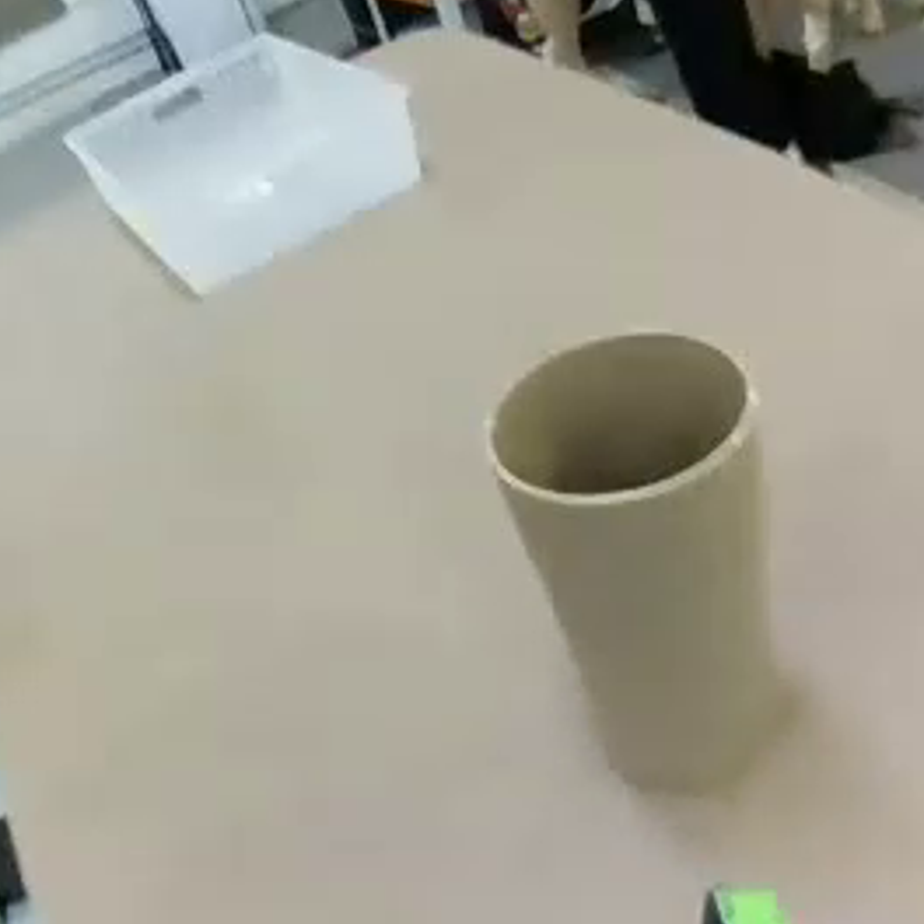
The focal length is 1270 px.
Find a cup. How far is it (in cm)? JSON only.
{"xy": [642, 554], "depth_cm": 36.8}
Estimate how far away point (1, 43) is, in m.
3.801
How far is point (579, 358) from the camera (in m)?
0.420
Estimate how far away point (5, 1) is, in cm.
373.5
